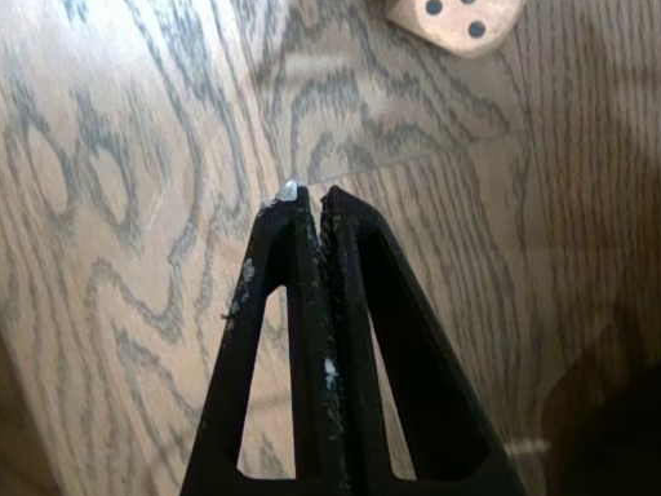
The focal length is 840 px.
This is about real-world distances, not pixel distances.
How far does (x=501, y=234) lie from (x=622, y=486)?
13.9cm

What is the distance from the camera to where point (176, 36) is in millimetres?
413

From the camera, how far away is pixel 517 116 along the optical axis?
0.441 meters

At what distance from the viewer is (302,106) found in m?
0.431

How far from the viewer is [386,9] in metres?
0.389

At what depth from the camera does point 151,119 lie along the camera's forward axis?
42.8 centimetres

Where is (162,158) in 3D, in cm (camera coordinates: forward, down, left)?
(43.7, -4.8, 8.9)

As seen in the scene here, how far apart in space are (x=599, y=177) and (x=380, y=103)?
0.123m

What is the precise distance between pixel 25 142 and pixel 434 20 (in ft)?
0.710

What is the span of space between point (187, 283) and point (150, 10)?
5.85 inches

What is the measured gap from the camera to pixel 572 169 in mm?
454

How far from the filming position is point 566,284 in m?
0.479

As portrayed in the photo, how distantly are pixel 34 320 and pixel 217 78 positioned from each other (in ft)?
0.581

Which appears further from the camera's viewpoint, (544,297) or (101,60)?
(544,297)

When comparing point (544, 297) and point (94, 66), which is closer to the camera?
point (94, 66)

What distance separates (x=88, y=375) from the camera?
1.599 ft

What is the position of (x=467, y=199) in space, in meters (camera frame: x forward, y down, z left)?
(0.457, -0.026, -0.071)

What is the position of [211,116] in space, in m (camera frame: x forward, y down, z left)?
(0.430, -0.068, 0.062)

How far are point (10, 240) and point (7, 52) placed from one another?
10.4 cm

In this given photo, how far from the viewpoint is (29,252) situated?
45.4cm
